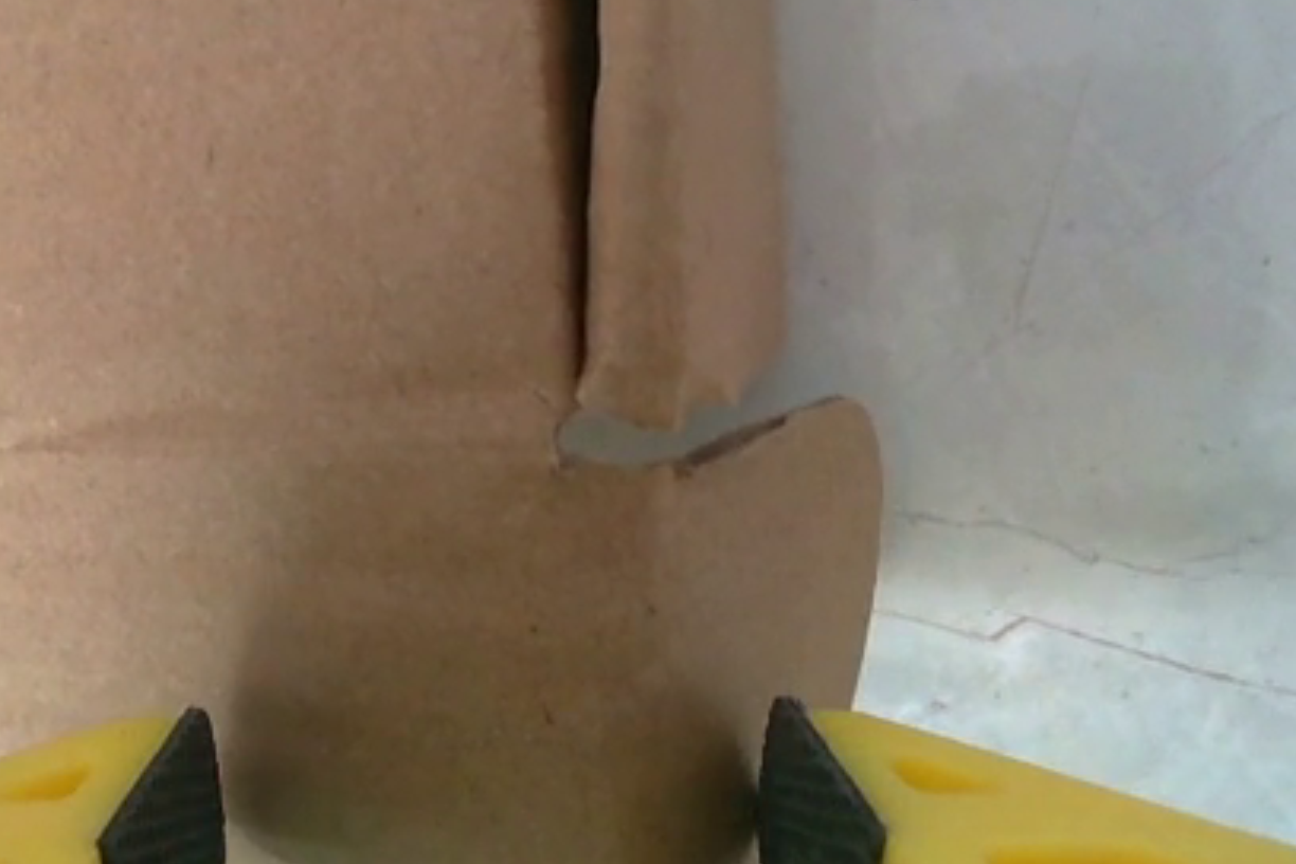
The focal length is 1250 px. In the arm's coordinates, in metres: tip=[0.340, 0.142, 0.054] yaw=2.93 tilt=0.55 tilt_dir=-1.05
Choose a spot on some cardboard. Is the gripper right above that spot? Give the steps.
Cardboard: at (119, 36)
Where the gripper would land: (487, 779)
Error right in the image ≈ -0.037 m
Error up in the image ≈ 0.059 m
Image right, in the arm's axes = (cos(yaw), sin(yaw)) = (cos(2.93), sin(2.93)) = (-0.978, 0.210)
Image up, in the arm's axes = (-sin(yaw), cos(yaw)) = (-0.210, -0.978)
Move = error right · image right + error up · image up = -0.037 · (-0.978, 0.210) + 0.059 · (-0.210, -0.978) = (0.024, -0.065) m
New position = tip + move = (0.340, 0.142) + (0.024, -0.065) = (0.364, 0.077) m
Length of the move = √(0.024² + (-0.065)²) = 0.069 m
Lined up (within 0.02 m)? 0.069 ≥ 0.02, so no
